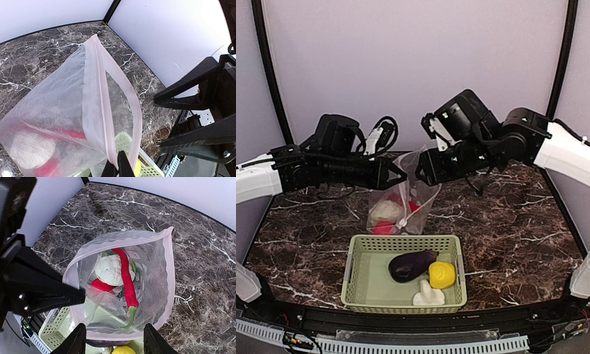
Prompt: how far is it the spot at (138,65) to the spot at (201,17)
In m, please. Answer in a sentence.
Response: Measured in 3D, the distance from the spot at (138,65) to the spot at (201,17) is 0.414 m.

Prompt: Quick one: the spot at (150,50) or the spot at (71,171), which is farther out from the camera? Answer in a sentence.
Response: Of the spot at (71,171) and the spot at (150,50), the one sitting further away is the spot at (150,50).

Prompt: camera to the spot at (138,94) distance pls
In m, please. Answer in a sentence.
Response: Measured from the camera, the spot at (138,94) is 0.532 m away.

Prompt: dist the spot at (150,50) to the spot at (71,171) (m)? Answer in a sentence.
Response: The vector from the spot at (150,50) to the spot at (71,171) has a length of 0.683 m.

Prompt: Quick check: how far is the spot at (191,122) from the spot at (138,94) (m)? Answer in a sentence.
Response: The actual distance between the spot at (191,122) and the spot at (138,94) is close to 0.263 m.

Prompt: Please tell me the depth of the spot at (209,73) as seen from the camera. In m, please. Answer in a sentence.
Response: The z-distance from the camera to the spot at (209,73) is 0.099 m.

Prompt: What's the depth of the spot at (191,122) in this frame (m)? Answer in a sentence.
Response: The z-distance from the camera to the spot at (191,122) is 0.448 m.

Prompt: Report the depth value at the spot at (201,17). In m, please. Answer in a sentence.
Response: From where the picture was taken, the spot at (201,17) is about 0.432 m away.

